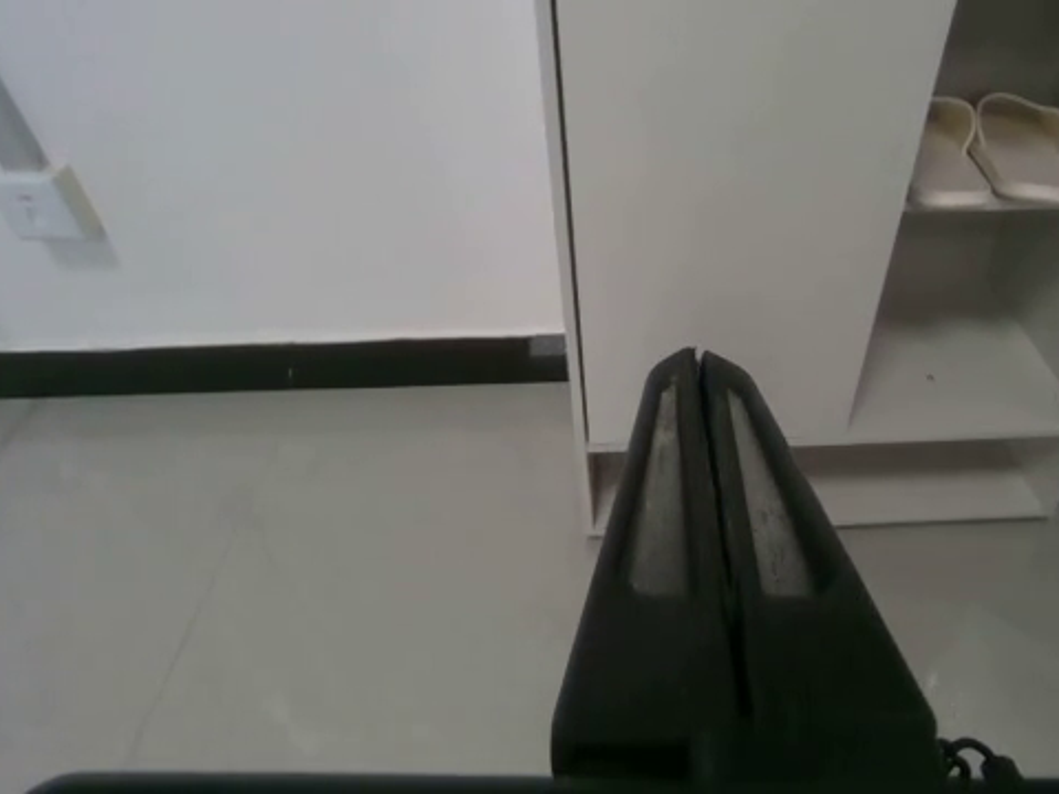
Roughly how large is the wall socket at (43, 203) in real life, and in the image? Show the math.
True size ≈ 7.1 cm
Opposite edges: (40, 173), (47, 239)
Size in the image = √((47 - 40)² + (239 - 173)²) = 66 px
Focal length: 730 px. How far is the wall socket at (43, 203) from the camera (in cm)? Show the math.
Depth = focal length · true size / size in the image = 730 · 7.1 / 66 = 78.5 cm
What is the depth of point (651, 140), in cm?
48.2
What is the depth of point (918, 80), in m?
0.471
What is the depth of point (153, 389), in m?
0.931
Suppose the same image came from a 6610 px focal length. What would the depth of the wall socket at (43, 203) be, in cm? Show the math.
Depth = focal length · true size / size in the image = 6610 · 7.1 / 66 = 711.1 cm
